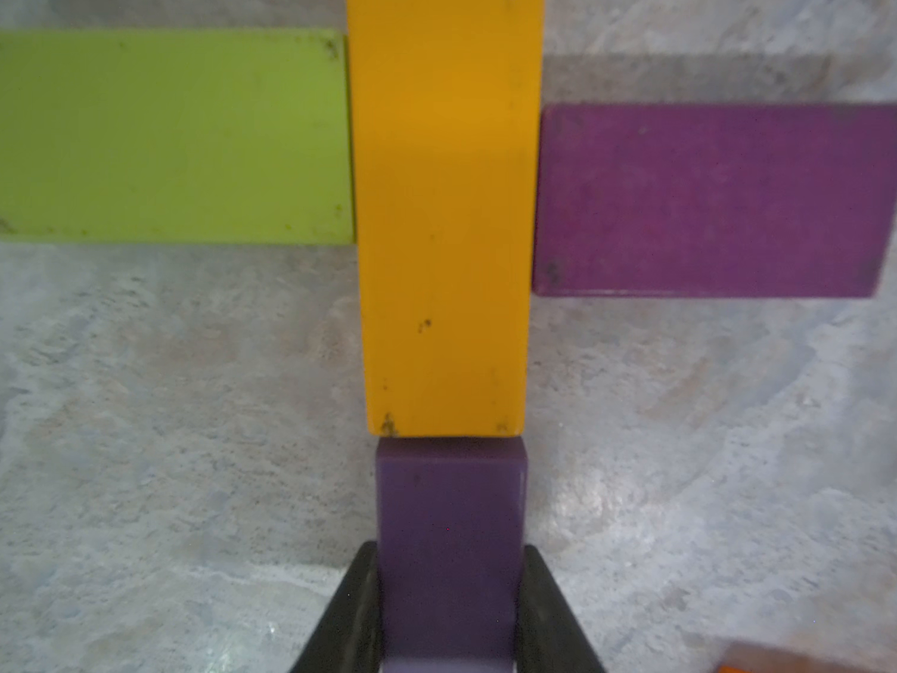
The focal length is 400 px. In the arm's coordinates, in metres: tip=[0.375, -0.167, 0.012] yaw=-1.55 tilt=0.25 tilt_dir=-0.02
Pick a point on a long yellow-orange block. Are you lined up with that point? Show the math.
Long yellow-orange block: at (443, 205)
Going straight down, the gripper lands at: (455, 560)
Error right in the picture ~ -0.001 m
Error up in the picture ~ 0.074 m
Picture right, in the arm's axes = (cos(yaw), sin(yaw)) = (cos(-1.55), sin(-1.55)) = (0.021, -1.000)
Picture up, in the arm's axes = (-sin(yaw), cos(yaw)) = (1.000, 0.021)
Move = error right * picture right + error up * picture up = -0.001 * (0.021, -1.000) + 0.074 * (1.000, 0.021) = (0.074, 0.003) m
Target = tip + move = (0.375, -0.167) + (0.074, 0.003) = (0.449, -0.164) m
Distance to move = sqrt(0.074**2 + 0.003**2) = 0.074 m
Lined up (within 0.02 m)? 0.074 >= 0.02, so no
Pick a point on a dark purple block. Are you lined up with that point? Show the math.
Dark purple block: at (450, 503)
Going straight down, the gripper lands at: (455, 560)
Error right in the picture ~ 0.000 m
Error up in the picture ~ 0.025 m
Picture right, in the arm's axes = (cos(yaw), sin(yaw)) = (cos(-1.55), sin(-1.55)) = (0.021, -1.000)
Picture up, in the arm's axes = (-sin(yaw), cos(yaw)) = (1.000, 0.021)
Move = error right * picture right + error up * picture up = 0.000 * (0.021, -1.000) + 0.025 * (1.000, 0.021) = (0.025, 0.001) m
Target = tip + move = (0.375, -0.167) + (0.025, 0.001) = (0.400, -0.166) m
Distance to move = sqrt(0.025**2 + 0.001**2) = 0.025 m
Lined up (within 0.02 m)? 0.025 >= 0.02, so no
